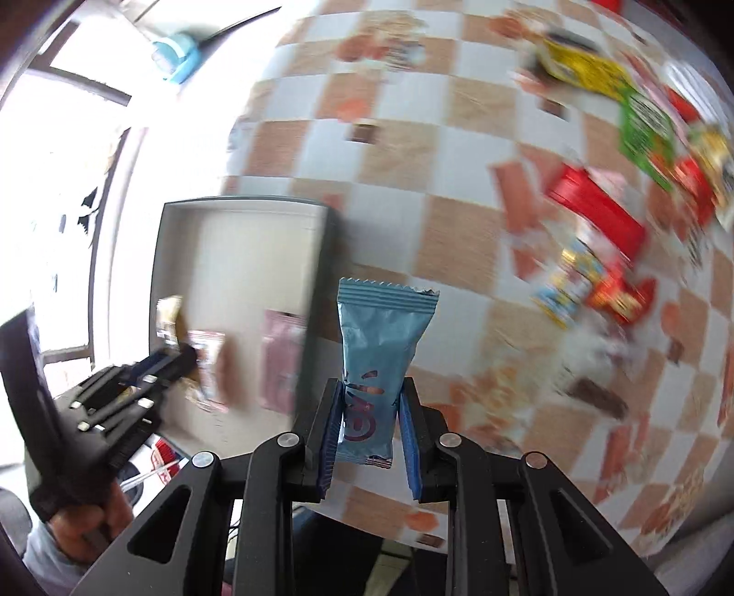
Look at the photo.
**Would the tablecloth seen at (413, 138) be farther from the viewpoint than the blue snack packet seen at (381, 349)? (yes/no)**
yes

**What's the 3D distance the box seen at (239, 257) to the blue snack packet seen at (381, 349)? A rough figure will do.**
0.26 m

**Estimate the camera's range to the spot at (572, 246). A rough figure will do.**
0.21 m

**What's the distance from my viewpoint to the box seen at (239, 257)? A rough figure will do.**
0.30 m

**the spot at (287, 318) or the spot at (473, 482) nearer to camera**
the spot at (473, 482)

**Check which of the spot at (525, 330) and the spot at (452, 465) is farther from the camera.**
the spot at (525, 330)

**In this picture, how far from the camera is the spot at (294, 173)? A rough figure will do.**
0.28 m

